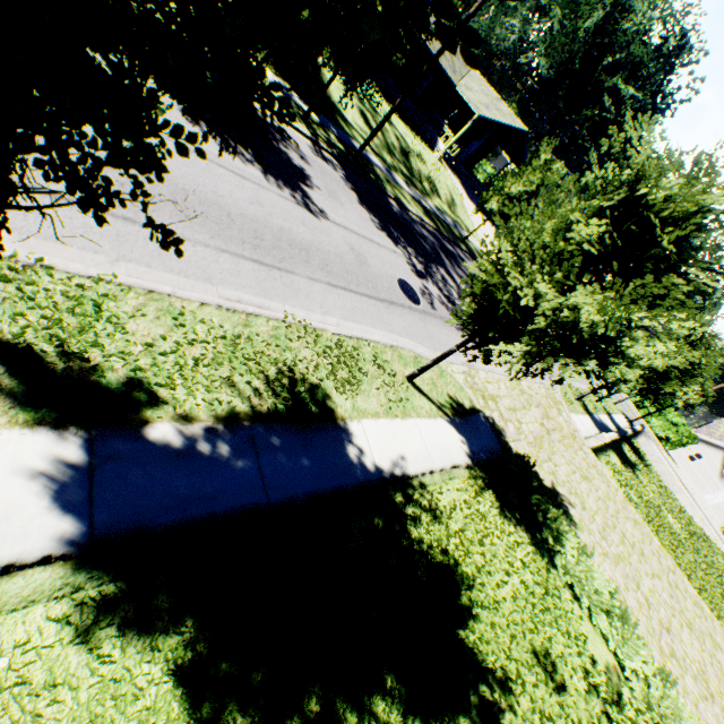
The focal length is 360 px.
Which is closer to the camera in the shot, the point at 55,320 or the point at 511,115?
the point at 55,320

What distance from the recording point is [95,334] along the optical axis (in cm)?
404

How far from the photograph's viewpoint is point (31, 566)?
9.22ft

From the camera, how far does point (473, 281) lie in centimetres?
725

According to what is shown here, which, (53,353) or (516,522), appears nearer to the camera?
(53,353)

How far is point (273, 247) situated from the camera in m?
7.70

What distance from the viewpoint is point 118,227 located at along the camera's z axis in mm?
5188

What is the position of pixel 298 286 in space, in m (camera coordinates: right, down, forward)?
(-1.34, -1.57, 7.57)

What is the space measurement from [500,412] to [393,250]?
6639mm

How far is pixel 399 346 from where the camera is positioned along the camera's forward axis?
29.9 ft

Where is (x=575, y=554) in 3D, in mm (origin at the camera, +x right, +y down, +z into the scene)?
(4851, 4387, 8234)

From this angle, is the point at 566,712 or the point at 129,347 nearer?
the point at 129,347

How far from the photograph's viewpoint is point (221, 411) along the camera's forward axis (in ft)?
15.3

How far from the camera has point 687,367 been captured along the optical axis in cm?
1747

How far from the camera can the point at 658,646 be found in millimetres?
9312

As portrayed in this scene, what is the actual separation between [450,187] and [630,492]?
23107mm

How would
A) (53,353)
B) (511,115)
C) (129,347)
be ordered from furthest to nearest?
(511,115) > (129,347) > (53,353)

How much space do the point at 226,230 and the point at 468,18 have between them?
12116 millimetres

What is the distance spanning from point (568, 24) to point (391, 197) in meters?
79.0

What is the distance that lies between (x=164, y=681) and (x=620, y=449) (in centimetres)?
2758

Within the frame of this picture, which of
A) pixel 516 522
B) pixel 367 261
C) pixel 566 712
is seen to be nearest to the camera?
pixel 566 712

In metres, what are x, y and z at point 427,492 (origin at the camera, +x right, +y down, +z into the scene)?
(1.22, 2.45, 6.79)

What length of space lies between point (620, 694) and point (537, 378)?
12980 millimetres
